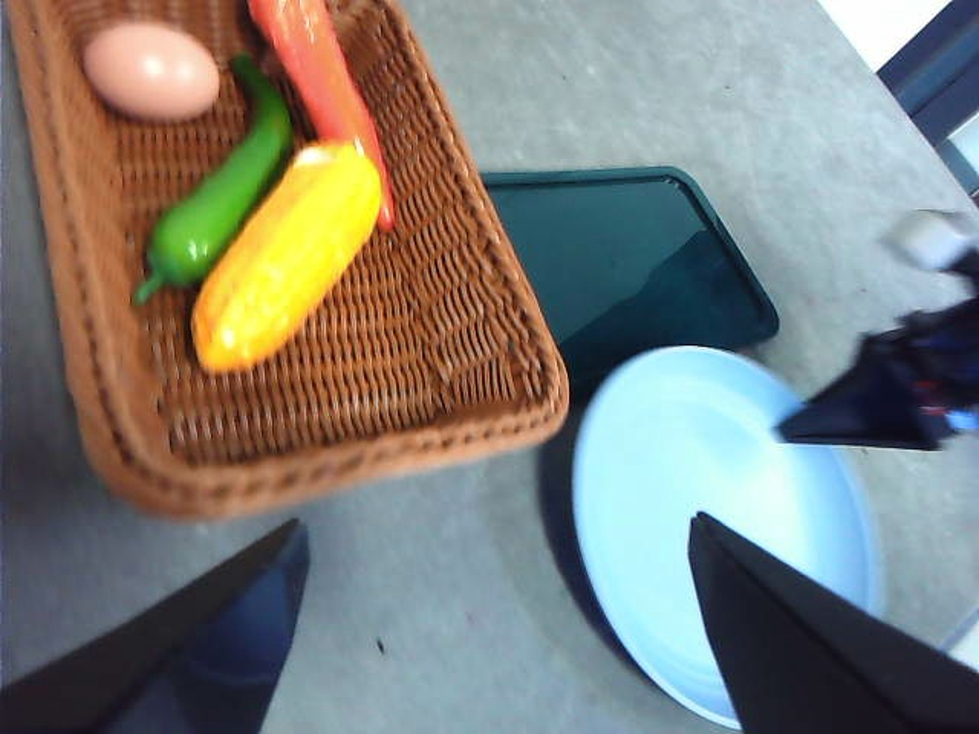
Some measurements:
Measured against the carrot at (x=329, y=92), the plate at (x=704, y=490) falls to the right in the image.
Best lateral move for the gripper to clear the flat black tray at (x=627, y=260): left.
Of the two objects the tan egg at (x=150, y=72) and the green pepper at (x=222, y=201), the farther one from the fingertips is the tan egg.
Best lateral move for the gripper to clear the brown wicker basket at (x=476, y=384): right.
